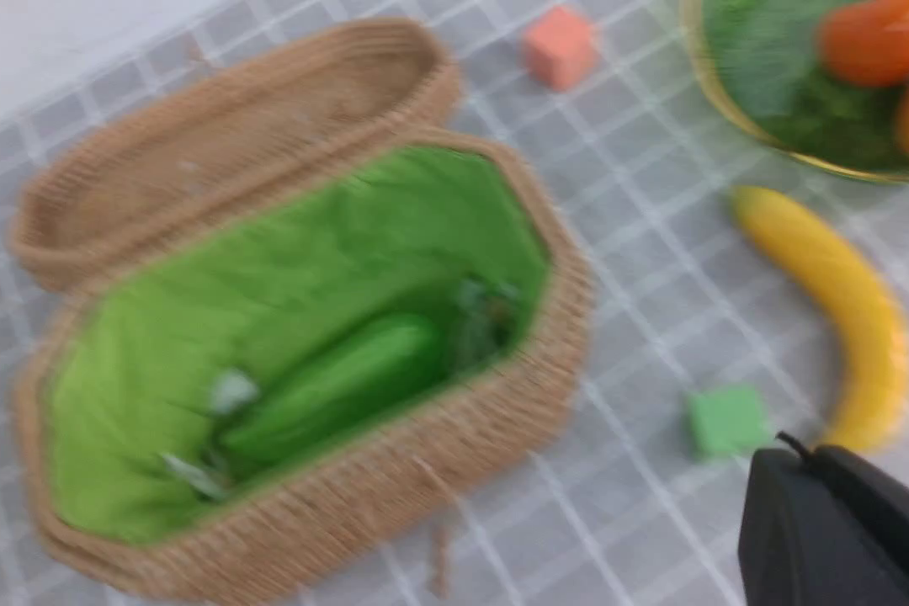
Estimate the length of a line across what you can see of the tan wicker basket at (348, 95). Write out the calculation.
Physical size ≈ 25.7 cm
Edges: (23, 460), (529, 172)
Size in pixels = √((529 - 23)² + (460 - 172)²) = 582 px
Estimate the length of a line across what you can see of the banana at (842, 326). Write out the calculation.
Physical size ≈ 14.8 cm
Edges: (793, 199), (887, 441)
Size in pixels = √((887 - 793)² + (441 - 199)²) = 260 px
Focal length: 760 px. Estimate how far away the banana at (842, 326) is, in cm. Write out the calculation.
Distance from the camera = focal length × physical size / size in pixels = 760 × 14.8 / 260 = 43.3 cm
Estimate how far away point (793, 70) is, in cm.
53.0
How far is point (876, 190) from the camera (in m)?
0.49
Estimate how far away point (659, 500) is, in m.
0.43
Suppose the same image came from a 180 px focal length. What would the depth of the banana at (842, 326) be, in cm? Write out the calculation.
Distance from the camera = focal length × physical size / size in pixels = 180 × 14.8 / 260 = 10.2 cm
